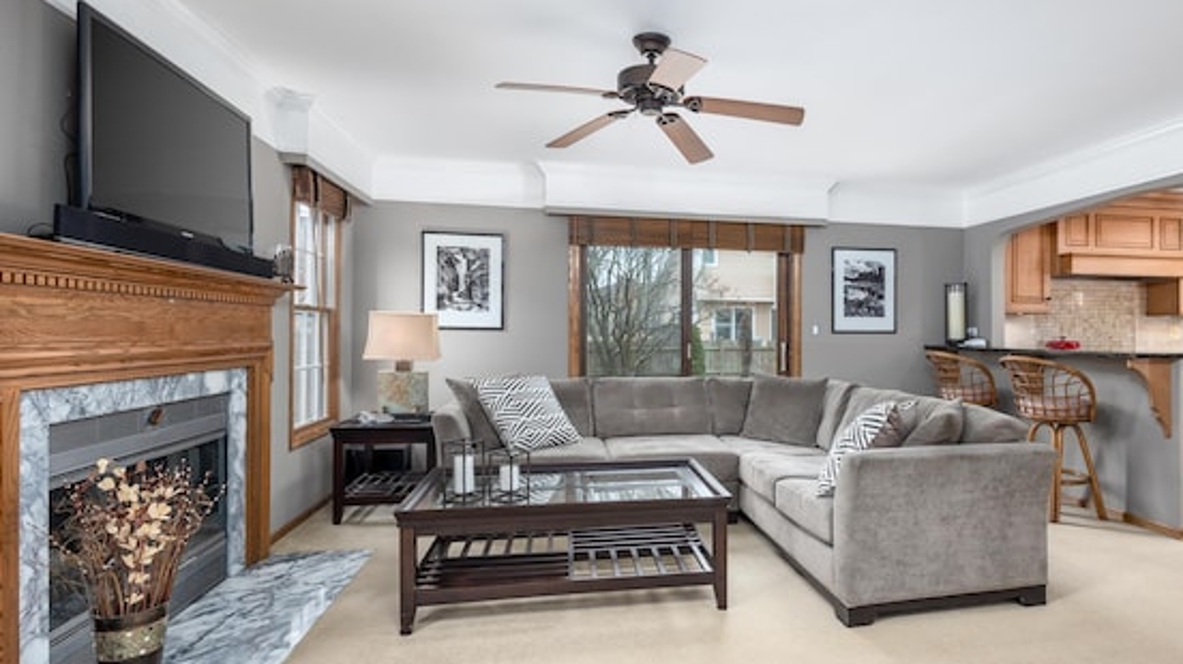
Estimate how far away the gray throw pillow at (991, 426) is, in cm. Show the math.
Opposite edges: (963, 423), (1028, 426)
Real span ≈ 27.5 cm
Span in the image = √((1028 − 963)² + (426 − 423)²) = 65 px
Focal length ≈ 700 px
Distance from the camera = focal length × real span ÷ span in the image = 700 × 27.5 ÷ 65 = 296.2 cm
